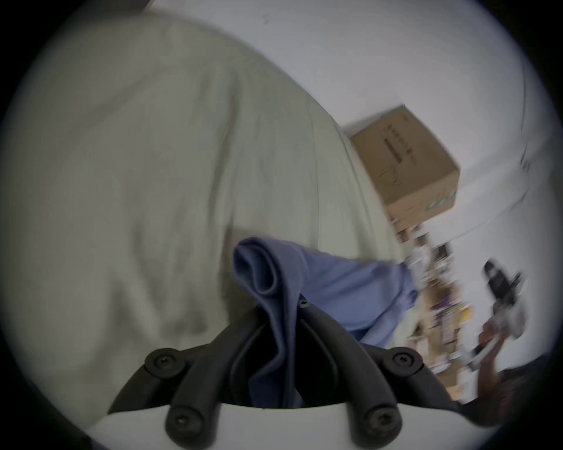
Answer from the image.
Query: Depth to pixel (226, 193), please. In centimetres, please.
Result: Pixel (226, 193) sits about 12.4cm away.
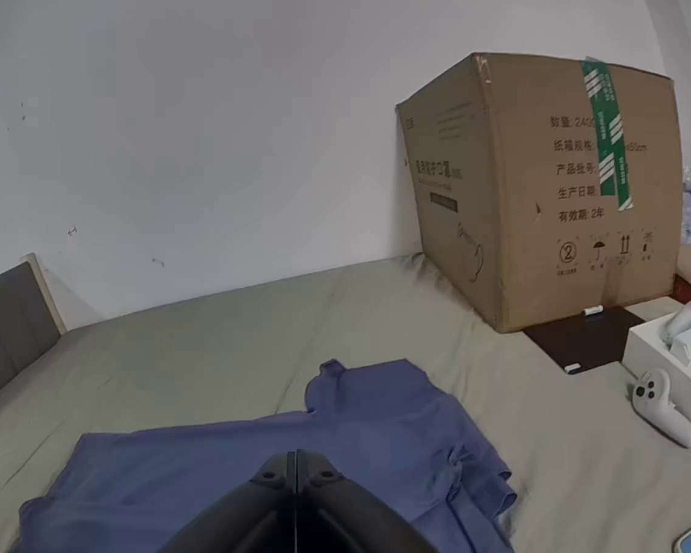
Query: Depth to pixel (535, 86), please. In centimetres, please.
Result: Pixel (535, 86) sits about 48.0cm away.
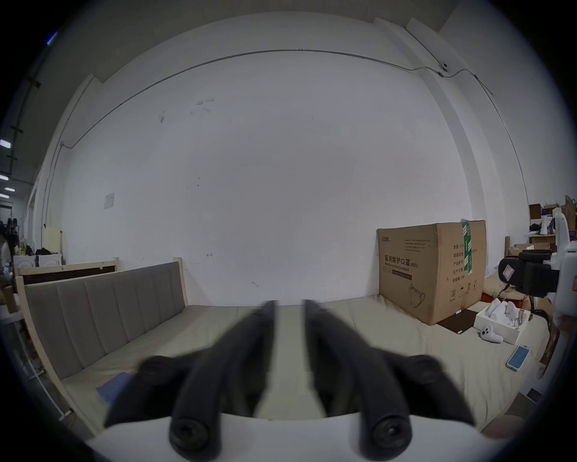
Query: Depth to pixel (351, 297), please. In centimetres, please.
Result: Pixel (351, 297) sits about 115.3cm away.
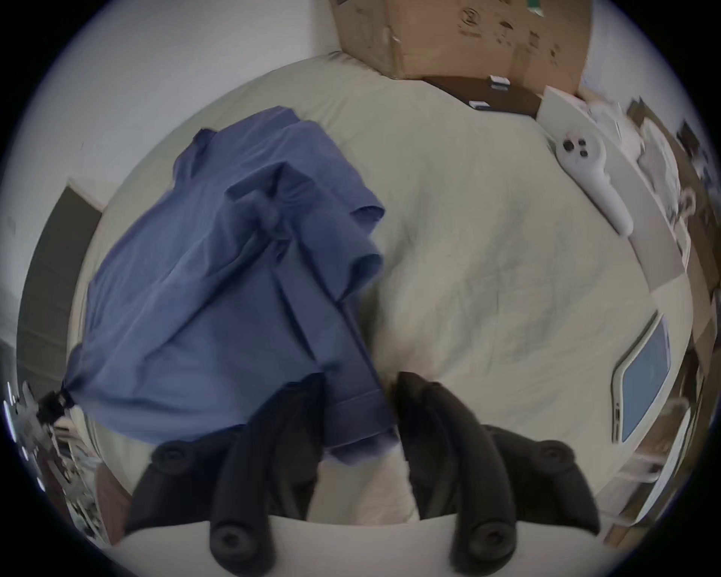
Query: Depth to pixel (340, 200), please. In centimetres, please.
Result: Pixel (340, 200) sits about 12.9cm away.
